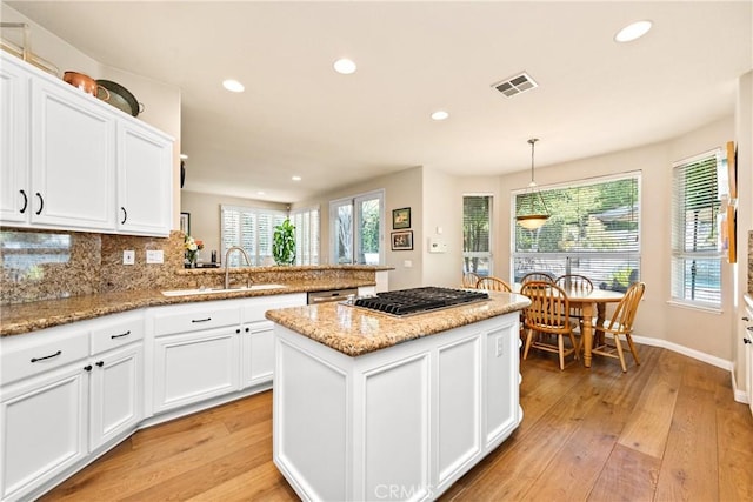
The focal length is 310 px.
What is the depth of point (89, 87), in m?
1.811
